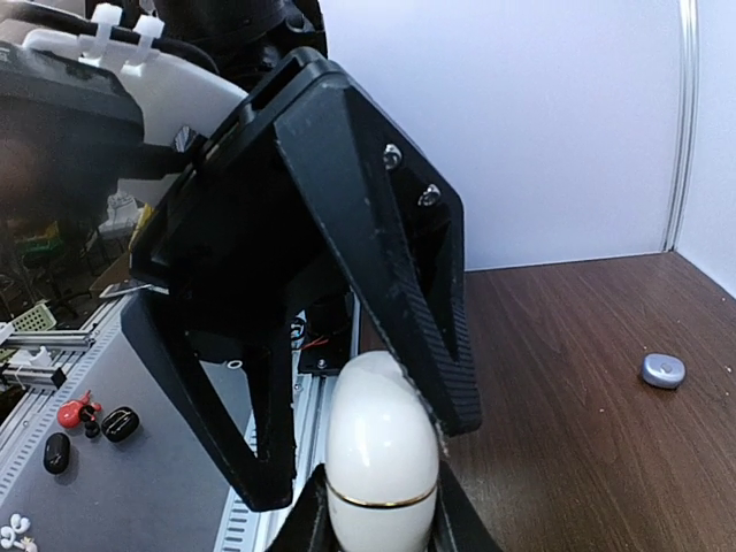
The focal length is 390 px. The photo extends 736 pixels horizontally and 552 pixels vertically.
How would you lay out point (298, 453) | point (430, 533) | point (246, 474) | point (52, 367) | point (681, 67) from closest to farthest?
point (430, 533), point (246, 474), point (298, 453), point (52, 367), point (681, 67)

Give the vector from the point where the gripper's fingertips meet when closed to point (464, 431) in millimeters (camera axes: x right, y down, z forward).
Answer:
(17, -23, -19)

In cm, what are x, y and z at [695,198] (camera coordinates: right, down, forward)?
(69.7, -16.2, 63.5)

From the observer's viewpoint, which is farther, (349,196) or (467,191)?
(467,191)

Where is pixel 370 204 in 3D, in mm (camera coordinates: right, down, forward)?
(0, -13, 75)

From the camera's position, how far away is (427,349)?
7.2cm

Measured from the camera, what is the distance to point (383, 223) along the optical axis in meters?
0.076

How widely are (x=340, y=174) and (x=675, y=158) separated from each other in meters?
0.913

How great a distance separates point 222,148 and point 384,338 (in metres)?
0.068

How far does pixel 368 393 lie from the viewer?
0.076m

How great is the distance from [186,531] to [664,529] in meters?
0.459

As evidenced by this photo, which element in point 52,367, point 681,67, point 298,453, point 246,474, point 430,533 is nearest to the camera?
point 430,533

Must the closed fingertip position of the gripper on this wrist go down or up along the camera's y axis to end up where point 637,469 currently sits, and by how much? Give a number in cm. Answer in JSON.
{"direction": "down", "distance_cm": 14.8}

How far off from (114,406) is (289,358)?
0.484 metres

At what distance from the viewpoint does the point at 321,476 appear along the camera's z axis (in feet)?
0.275

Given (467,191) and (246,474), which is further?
(467,191)

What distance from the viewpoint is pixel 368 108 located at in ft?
0.273

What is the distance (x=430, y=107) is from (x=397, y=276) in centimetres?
62.9

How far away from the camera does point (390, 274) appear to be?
7.3 centimetres

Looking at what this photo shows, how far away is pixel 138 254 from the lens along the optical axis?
0.121m

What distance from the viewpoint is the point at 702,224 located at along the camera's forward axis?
623mm

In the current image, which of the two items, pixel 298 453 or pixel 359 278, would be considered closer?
pixel 359 278

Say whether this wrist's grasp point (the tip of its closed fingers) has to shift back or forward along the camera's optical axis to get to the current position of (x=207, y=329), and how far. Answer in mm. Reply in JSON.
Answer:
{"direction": "forward", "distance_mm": 29}

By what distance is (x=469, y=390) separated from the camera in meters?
0.081

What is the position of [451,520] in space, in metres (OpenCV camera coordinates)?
(0.015, 0.049, 0.065)

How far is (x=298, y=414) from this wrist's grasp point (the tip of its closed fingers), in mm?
374

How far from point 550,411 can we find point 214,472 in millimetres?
383
